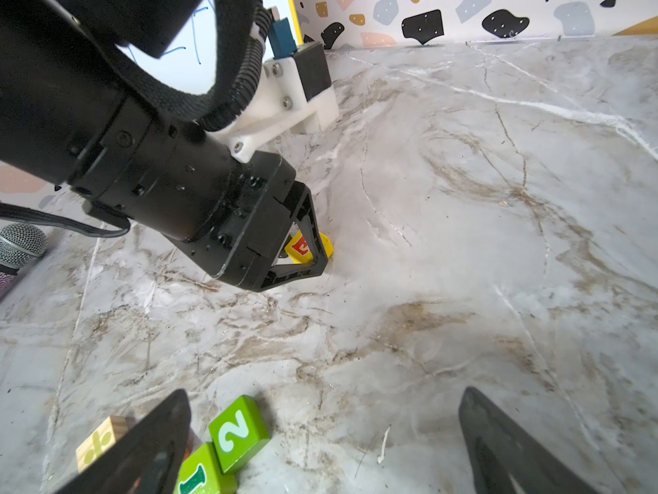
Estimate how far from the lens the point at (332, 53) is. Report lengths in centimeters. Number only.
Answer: 42.9
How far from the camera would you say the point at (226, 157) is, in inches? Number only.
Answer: 5.7
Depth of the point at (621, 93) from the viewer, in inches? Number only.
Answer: 9.3
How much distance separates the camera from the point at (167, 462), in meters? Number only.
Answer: 0.082
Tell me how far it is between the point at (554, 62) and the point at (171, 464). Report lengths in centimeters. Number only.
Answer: 40.8
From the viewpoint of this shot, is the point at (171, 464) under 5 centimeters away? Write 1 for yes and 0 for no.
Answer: 0
